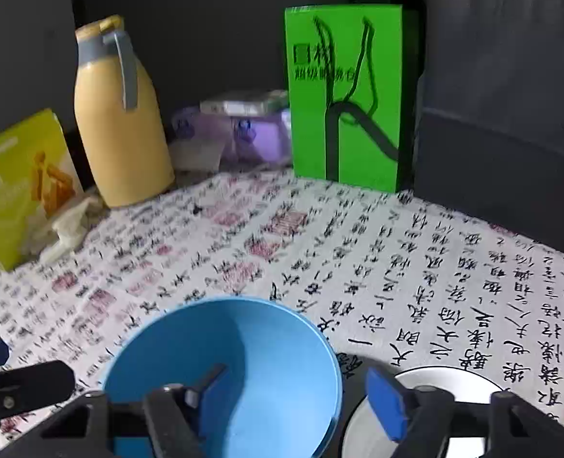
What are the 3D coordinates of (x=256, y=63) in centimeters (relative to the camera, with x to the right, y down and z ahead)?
(-21.4, -135.5, 270.2)

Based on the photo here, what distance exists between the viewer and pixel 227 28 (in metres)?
2.611

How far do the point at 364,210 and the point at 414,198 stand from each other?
0.088m

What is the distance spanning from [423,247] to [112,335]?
1.164 ft

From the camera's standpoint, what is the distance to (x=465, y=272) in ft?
1.154

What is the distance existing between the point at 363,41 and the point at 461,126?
0.165m

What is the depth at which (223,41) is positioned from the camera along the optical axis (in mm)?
2685

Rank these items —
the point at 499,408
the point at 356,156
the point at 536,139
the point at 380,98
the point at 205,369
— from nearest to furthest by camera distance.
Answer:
the point at 499,408 → the point at 205,369 → the point at 536,139 → the point at 380,98 → the point at 356,156

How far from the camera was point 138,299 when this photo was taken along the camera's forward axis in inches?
14.38

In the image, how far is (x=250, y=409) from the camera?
24.1cm

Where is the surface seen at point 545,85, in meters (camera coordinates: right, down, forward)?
(0.291, -0.180, 0.304)

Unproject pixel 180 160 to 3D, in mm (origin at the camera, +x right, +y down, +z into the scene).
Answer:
(-188, -132, 650)

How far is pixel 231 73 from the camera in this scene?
9.232ft

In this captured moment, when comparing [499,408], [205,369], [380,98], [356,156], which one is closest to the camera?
[499,408]

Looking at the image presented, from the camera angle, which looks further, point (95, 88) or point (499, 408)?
point (95, 88)

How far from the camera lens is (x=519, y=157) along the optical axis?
0.363m

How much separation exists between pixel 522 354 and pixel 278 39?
2.798m

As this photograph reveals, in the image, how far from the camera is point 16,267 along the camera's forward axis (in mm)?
463

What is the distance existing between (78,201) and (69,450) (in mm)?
588

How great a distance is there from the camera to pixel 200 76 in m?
2.917

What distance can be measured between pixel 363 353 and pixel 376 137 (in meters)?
0.316

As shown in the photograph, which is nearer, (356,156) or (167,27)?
(356,156)

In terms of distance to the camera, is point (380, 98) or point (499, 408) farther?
point (380, 98)
